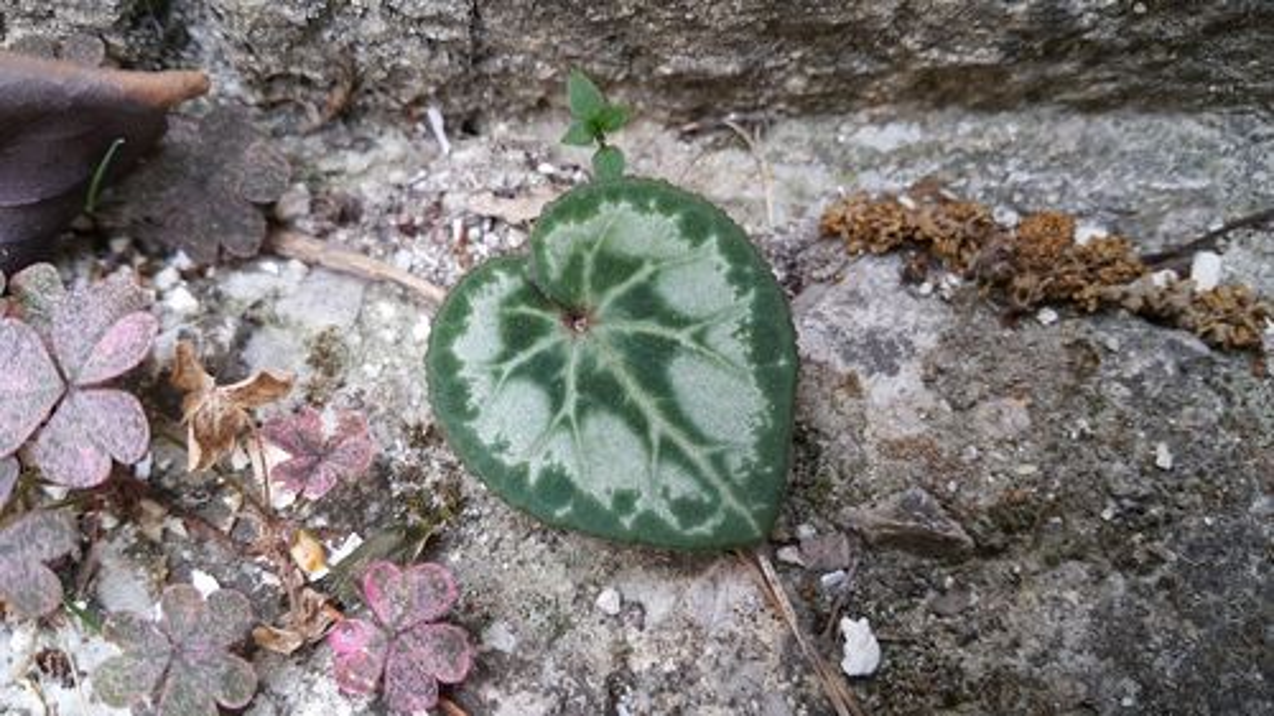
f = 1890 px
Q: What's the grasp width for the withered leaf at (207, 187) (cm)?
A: 2.1
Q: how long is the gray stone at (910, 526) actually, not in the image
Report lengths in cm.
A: 1.5
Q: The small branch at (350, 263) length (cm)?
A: 2.5
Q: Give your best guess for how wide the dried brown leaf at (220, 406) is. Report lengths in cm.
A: 1.3
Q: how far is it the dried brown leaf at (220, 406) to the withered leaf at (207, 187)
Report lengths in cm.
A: 3.3
